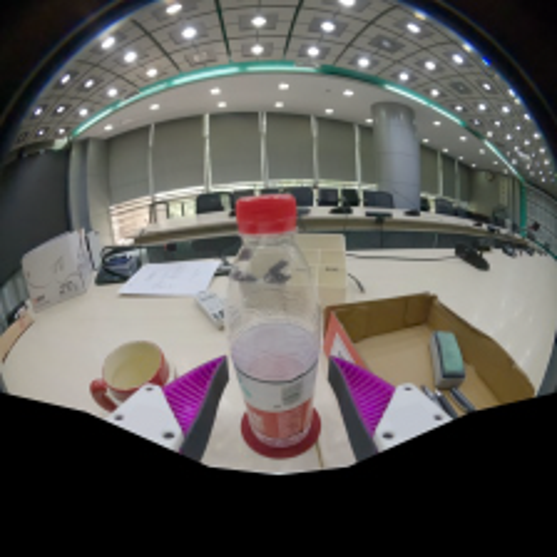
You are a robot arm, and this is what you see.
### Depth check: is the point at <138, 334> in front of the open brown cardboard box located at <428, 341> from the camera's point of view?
No.

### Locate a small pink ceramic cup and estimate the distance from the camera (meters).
<130, 374>, 0.16 metres

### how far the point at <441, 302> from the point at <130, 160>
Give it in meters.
~5.83 metres.

